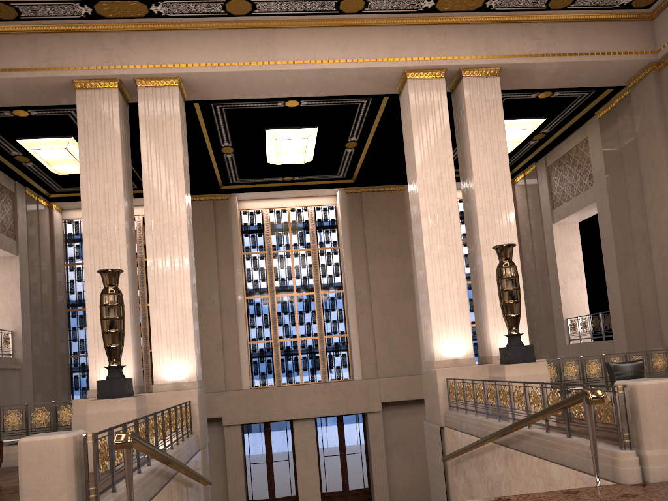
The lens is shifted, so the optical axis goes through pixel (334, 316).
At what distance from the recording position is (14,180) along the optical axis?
14.2m

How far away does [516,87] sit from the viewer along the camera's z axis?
1141 centimetres

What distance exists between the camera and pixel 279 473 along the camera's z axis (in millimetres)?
16228

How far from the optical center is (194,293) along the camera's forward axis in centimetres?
1008

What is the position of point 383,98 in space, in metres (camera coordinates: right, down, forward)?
(1.01, -4.46, 11.78)

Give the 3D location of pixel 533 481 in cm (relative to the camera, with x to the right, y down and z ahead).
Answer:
(217, 180, 626)

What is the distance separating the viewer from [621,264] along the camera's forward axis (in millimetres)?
12551

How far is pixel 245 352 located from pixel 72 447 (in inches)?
477

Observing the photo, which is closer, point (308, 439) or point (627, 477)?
point (627, 477)

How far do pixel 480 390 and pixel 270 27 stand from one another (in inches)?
281

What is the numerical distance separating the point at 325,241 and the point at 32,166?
799 centimetres

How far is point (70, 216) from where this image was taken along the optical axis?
16767 mm

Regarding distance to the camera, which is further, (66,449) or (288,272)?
(288,272)

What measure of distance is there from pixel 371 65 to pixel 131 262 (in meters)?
5.45

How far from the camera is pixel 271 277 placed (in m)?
17.2

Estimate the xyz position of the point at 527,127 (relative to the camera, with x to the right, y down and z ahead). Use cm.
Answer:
(455, -444, 1351)

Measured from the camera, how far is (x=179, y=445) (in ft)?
25.6

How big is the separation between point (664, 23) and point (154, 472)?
11.5 m

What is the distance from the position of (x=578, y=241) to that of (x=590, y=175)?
2.37 metres

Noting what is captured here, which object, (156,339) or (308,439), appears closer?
(156,339)

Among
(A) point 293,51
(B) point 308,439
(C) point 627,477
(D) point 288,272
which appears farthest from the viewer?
(D) point 288,272

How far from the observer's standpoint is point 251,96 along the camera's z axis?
35.8 ft

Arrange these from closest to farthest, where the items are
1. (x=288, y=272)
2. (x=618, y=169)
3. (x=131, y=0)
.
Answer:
(x=131, y=0)
(x=618, y=169)
(x=288, y=272)
